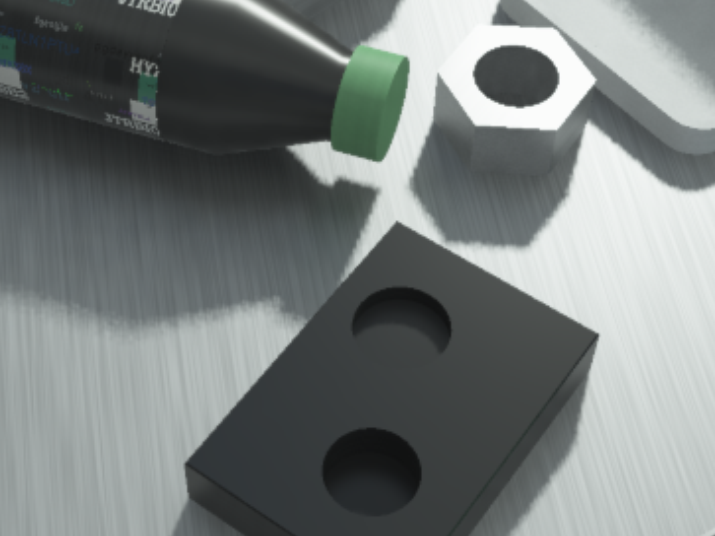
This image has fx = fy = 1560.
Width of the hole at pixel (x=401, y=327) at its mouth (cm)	2.5 centimetres
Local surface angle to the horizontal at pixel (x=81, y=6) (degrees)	27°
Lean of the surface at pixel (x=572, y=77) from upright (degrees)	90°
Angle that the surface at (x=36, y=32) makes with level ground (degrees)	50°
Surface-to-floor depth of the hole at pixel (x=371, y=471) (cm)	1.2 centimetres
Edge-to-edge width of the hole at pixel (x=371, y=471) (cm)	2.4 centimetres
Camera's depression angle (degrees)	54°
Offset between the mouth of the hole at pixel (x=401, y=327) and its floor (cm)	0.6 centimetres
